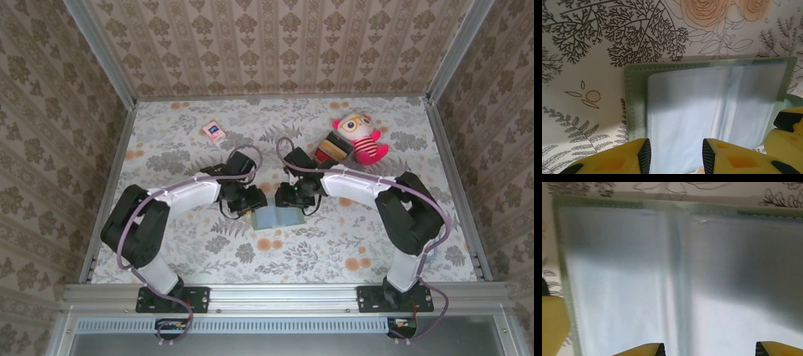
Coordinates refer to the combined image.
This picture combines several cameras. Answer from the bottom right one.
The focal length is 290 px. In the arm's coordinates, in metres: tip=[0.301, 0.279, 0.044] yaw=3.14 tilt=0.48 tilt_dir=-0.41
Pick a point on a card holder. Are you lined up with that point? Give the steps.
Card holder: at (763, 284)
Going straight down, the gripper lands at: (736, 320)
Offset right in the picture ≈ 0.011 m
Offset up in the picture ≈ 0.017 m
Picture right, in the arm's axes = (cos(yaw), sin(yaw)) = (cos(3.14), sin(3.14)) = (-1.000, 0.002)
Picture up, in the arm's axes = (-sin(yaw), cos(yaw)) = (-0.002, -1.000)
Move = offset right * picture right + offset up * picture up = 0.011 * (-1.000, 0.002) + 0.017 * (-0.002, -1.000) = (-0.011, -0.017) m
Goal = tip + move = (0.301, 0.279) + (-0.011, -0.017) = (0.290, 0.262) m
Length of the move = sqrt((-0.011)^2 + (-0.017)^2) = 0.02025 m
Lined up (within 0.02 m)? 0.02025 >= 0.02, so no
